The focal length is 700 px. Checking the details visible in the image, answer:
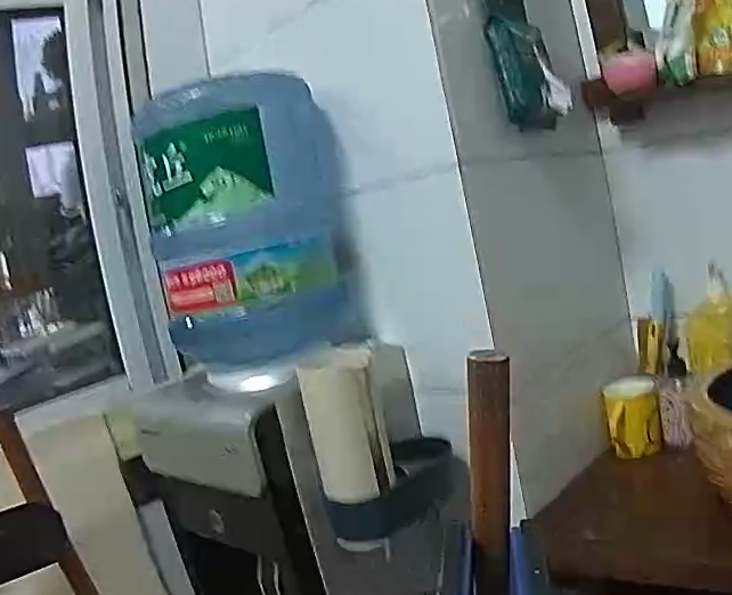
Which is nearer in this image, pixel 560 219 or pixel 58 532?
pixel 58 532

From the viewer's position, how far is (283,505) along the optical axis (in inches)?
32.68

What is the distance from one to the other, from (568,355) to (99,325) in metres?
0.748

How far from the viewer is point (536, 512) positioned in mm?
921

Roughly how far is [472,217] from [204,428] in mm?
433

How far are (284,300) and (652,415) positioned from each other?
22.98 inches

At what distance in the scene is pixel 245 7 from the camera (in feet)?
3.614

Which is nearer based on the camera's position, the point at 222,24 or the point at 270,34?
the point at 270,34

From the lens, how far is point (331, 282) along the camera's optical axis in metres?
0.969

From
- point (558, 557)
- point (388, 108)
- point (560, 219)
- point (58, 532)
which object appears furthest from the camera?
point (560, 219)

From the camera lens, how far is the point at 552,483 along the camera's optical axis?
3.144 ft

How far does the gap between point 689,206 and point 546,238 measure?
27.3 cm

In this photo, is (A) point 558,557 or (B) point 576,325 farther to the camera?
(B) point 576,325

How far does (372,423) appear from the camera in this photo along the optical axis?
2.669 feet

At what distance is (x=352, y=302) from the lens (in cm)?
102.3

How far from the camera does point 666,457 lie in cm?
96.3

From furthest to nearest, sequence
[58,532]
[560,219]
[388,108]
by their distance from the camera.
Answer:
[560,219] → [388,108] → [58,532]

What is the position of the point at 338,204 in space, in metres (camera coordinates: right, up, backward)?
(-0.043, 0.136, -1.025)

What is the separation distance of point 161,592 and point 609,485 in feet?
2.383

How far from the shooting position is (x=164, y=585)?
104.5 centimetres

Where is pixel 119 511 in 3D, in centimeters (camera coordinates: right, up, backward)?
(-39.5, -32.0, -101.4)

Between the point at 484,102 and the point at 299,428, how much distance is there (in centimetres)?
49.2

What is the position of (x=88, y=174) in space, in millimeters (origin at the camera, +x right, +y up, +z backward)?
(-455, 203, -1068)
